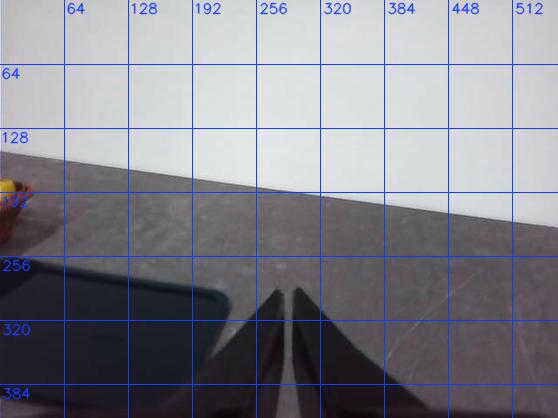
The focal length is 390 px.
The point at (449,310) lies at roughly 451 millimeters from the camera.
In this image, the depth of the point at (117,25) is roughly 666 millimeters.
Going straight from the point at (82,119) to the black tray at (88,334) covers 513 millimeters.
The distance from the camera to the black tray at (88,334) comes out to 356 millimeters.
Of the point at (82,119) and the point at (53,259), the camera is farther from the point at (82,119).
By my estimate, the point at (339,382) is 73 millimeters from the camera.
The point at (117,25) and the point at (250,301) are 535 millimeters apart.
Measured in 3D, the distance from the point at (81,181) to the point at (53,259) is 264 millimeters.
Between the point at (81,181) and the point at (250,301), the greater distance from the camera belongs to the point at (81,181).
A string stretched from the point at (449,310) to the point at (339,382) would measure 426 millimeters.
